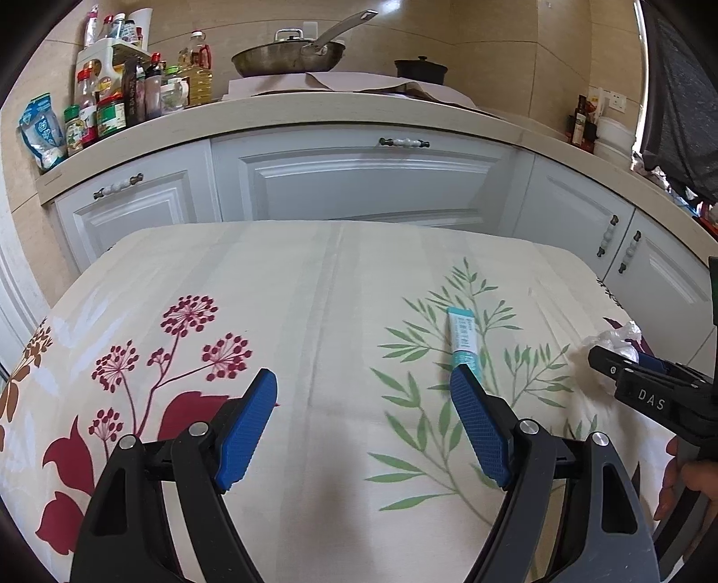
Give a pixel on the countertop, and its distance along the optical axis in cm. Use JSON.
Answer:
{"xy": [341, 112], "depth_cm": 43.1}

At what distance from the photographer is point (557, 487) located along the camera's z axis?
0.111 m

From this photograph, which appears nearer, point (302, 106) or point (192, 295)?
point (192, 295)

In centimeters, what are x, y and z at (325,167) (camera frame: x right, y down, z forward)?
(-7.7, -27.3, 51.0)

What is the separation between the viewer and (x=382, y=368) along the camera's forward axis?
0.182m

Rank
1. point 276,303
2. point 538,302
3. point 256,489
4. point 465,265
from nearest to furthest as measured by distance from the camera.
point 256,489
point 276,303
point 538,302
point 465,265

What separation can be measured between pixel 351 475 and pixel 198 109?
541 millimetres

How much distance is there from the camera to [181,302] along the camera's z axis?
0.718 ft

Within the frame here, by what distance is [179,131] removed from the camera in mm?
331

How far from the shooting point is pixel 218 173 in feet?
1.412

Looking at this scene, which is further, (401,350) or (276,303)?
(276,303)

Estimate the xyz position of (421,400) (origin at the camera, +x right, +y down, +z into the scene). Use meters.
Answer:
(0.037, 0.063, 0.164)

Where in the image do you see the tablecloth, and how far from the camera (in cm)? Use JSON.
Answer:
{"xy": [314, 292], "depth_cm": 23.9}

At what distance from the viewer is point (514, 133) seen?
23.04 inches

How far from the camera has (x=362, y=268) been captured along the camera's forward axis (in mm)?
272

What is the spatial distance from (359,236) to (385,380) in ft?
0.646

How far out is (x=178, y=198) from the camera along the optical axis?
0.412m

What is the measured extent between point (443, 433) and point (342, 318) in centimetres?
11.6

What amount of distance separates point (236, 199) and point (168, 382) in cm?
43.5
